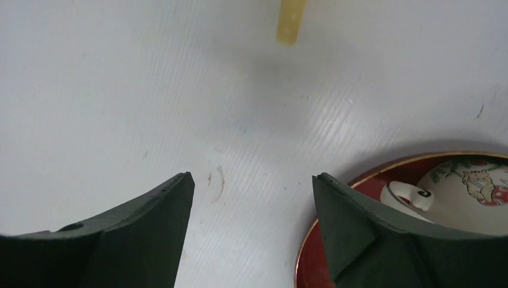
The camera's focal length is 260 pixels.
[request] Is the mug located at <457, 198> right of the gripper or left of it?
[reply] Right.
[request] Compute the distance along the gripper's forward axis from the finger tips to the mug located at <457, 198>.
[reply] 1.8 centimetres.
